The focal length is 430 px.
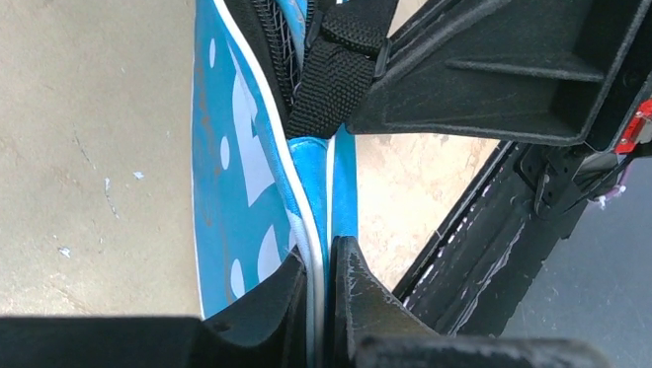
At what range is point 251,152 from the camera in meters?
0.176

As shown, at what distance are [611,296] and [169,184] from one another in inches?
20.29

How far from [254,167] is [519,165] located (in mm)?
373

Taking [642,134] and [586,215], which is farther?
[586,215]

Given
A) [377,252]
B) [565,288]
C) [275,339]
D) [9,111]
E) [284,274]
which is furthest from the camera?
[565,288]

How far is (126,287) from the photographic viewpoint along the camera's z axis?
1.054 ft

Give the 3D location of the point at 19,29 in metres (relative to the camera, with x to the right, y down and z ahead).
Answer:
(-0.216, -0.109, 0.309)

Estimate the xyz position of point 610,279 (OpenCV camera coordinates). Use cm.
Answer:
(34.8, 11.7, 49.6)

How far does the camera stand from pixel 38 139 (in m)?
0.308

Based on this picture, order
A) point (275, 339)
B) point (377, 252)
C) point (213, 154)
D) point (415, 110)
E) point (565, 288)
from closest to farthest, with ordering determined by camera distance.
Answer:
point (275, 339) < point (415, 110) < point (213, 154) < point (377, 252) < point (565, 288)

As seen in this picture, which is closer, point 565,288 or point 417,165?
point 417,165

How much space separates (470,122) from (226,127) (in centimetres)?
11.5

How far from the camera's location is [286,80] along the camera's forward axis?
0.410 ft

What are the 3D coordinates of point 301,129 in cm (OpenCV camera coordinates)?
(-0.7, -1.6, 12.3)

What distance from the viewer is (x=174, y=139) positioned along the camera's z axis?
0.340 meters

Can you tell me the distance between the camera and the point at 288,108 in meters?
0.124

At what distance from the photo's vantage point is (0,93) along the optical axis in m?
0.302

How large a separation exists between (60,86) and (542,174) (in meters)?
0.465

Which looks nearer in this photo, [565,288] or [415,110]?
[415,110]

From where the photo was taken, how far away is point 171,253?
0.334m

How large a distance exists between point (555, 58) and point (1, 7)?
357 mm

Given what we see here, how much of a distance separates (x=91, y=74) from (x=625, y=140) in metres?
0.339

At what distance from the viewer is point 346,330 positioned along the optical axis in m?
0.076
